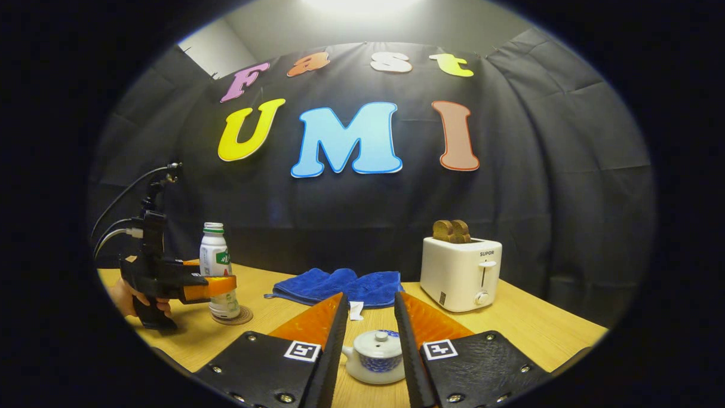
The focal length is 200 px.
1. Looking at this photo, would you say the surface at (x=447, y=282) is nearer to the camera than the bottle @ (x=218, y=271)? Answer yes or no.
No.
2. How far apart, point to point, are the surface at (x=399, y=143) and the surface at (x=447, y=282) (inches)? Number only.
19.0
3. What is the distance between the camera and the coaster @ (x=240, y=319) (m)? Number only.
0.237
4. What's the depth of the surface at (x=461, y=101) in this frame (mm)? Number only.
601
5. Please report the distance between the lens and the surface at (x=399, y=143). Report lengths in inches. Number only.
23.1
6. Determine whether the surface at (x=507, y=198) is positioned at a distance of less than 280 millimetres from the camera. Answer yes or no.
No.
